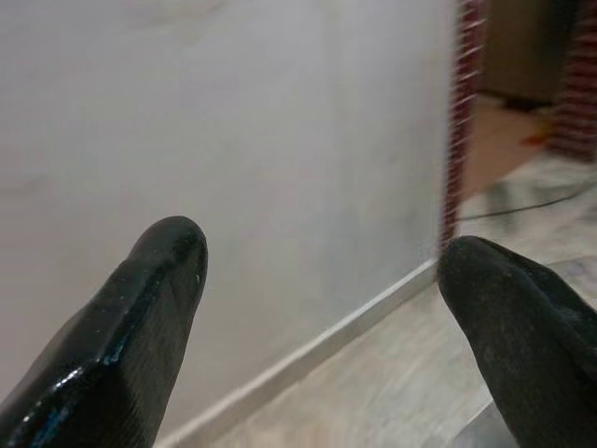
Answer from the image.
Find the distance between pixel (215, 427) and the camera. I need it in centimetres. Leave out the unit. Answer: 84.2
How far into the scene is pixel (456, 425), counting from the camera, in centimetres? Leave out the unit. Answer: 81.6
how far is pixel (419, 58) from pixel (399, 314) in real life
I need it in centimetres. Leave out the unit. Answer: 65.7
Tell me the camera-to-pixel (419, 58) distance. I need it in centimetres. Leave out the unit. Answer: 77.5
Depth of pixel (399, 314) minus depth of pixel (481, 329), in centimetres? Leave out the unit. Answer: 97.4
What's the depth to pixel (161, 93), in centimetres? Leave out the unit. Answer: 50.8
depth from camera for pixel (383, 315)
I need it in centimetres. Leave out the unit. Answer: 104.8
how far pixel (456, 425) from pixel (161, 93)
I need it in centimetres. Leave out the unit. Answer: 86.3
